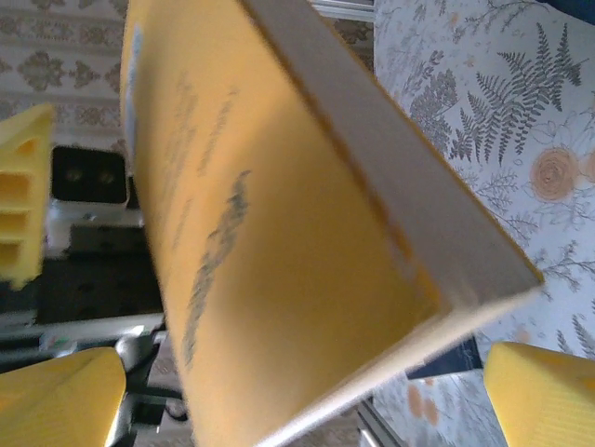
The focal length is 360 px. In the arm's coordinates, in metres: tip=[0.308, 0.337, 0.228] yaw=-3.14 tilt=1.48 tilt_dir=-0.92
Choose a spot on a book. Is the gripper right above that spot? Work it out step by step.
Book: pixel (278, 243)
Going straight down, the gripper lands at: (304, 361)
Error right in the image ≈ 0.028 m (measured in the arm's xy plane; from this camera angle, the point appears left of the landing spot)
Error up in the image ≈ 0.020 m
Image right, in the arm's axes = (cos(yaw), sin(yaw)) = (cos(-3.14), sin(-3.14)) = (-1.000, -0.002)
Image up, in the arm's axes = (-sin(yaw), cos(yaw)) = (0.002, -1.000)
Move = error right × image right + error up × image up = 0.028 × (-1.000, -0.002) + 0.020 × (0.002, -1.000) = (-0.028, -0.020) m
New position = tip + move = (0.308, 0.337) + (-0.028, -0.020) = (0.280, 0.317) m
Distance to move = √((-0.028)² + (-0.020)²) = 0.034 m
Lined up (within 0.02 m)? 0.034 ≥ 0.02, so no
